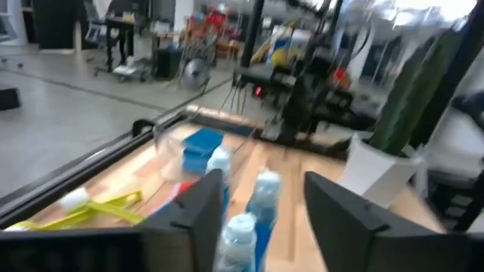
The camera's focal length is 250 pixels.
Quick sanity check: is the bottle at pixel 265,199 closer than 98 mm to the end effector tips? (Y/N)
N

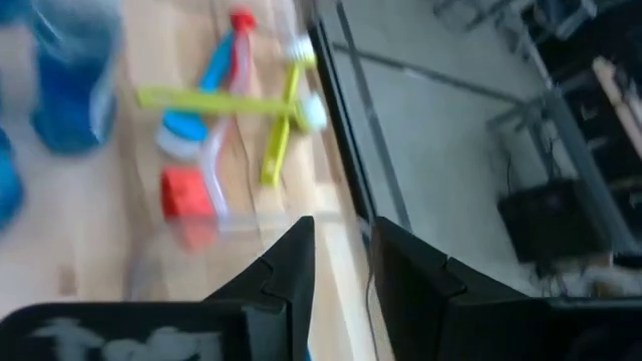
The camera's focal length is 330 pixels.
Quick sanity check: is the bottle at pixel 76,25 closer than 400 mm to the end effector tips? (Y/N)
Y

